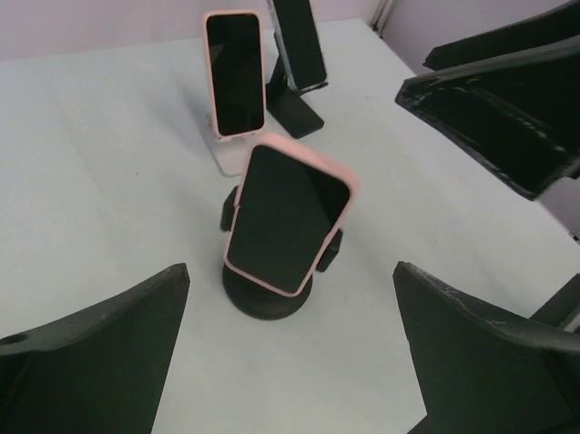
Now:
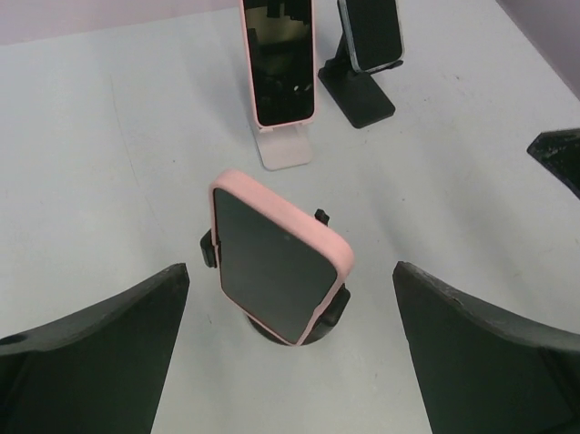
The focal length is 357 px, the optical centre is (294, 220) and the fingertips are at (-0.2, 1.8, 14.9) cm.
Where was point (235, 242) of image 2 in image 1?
[254, 199]
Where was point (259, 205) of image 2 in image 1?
[292, 152]
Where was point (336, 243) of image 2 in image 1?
[349, 171]
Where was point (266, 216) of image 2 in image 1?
[299, 159]
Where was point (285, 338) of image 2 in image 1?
[283, 289]
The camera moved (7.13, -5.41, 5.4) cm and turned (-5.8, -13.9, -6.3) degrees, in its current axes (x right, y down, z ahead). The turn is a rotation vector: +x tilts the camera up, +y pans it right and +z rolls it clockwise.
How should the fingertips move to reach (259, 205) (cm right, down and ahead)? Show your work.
Same point in image 1: (292, 152)
Lens distortion: small
Corrected for the turn = (292, 152) rotated by (5.8, 13.9, 6.3) degrees = (391, 116)
Shift in x = 391 - 259 = 132 px
Pixels from centre = 391 - 294 = 97 px
Depth = (focal length × move right - pixels from centre × move ahead) / shift = (357 × 7.13 - 97 × 5.4) / 132 = (2545.41 - 523.8) / 132 = 2021.61 / 132 = 15.3 cm
Right of the camera = (x - centre x) × depth / focal length = (259 - 294) × 15.3 / 357 = -1.5 cm
Down from the camera = (y - centre y) × depth / focal length = (205 - 220) × 15.3 / 357 = -0.6 cm
Offset = (right, down, depth) - fingertips = (-1.5, -0.6, 15.3) - (-0.2, 1.8, 14.9) = (-1.3, -2.4, 0.4) cm
Would the fingertips close on that exact spot? no
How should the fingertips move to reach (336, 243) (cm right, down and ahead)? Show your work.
Same point in image 1: (349, 171)
Lens distortion: small
Corrected for the turn = (349, 171) rotated by (5.8, 13.9, 6.3) degrees = (453, 140)
Shift in x = 453 - 336 = 117 px
Pixels from centre = 453 - 294 = 159 px
Depth = (focal length × move right - pixels from centre × move ahead) / shift = (357 × 7.13 - 159 × 5.4) / 117 = (2545.41 - 858.6) / 117 = 1686.81 / 117 = 14.4 cm
Right of the camera = (x - centre x) × depth / focal length = (336 - 294) × 14.4 / 357 = 1.7 cm
Down from the camera = (y - centre y) × depth / focal length = (243 - 220) × 14.4 / 357 = 0.9 cm
Offset = (right, down, depth) - fingertips = (1.7, 0.9, 14.4) - (-0.2, 1.8, 14.9) = (1.9, -0.9, -0.5) cm
Would the fingertips close on that exact spot? yes
